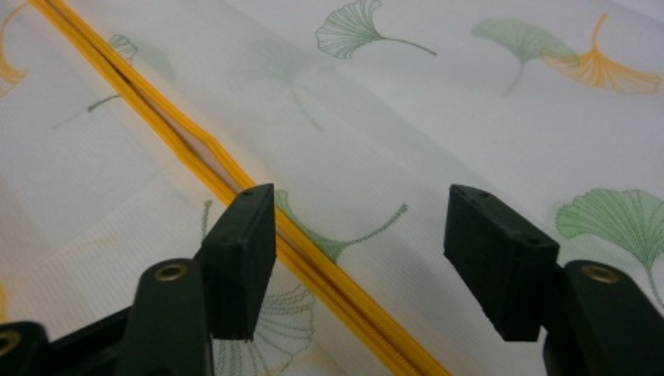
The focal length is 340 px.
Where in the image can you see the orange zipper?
(235,184)

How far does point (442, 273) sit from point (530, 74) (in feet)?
0.383

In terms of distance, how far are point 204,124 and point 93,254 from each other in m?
0.065

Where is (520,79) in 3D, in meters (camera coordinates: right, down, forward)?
(0.093, -0.054, 0.166)

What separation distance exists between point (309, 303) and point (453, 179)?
0.074 metres

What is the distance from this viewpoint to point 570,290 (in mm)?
61

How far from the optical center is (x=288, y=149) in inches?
5.55

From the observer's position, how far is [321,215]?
127mm

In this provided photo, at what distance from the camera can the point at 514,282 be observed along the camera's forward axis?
0.227ft

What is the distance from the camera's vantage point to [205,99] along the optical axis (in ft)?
0.503

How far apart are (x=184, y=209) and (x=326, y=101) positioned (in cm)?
7.7

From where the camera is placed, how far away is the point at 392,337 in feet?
0.346

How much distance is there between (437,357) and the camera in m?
0.105

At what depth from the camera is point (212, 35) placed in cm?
17.5

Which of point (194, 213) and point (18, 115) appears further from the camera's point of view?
point (18, 115)

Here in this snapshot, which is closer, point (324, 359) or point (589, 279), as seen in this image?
point (589, 279)

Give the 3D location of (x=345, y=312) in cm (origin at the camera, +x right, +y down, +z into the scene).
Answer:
(0.5, 4.0, 11.0)

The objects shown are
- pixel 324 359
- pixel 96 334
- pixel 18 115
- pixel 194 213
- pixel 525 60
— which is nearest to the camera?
pixel 96 334
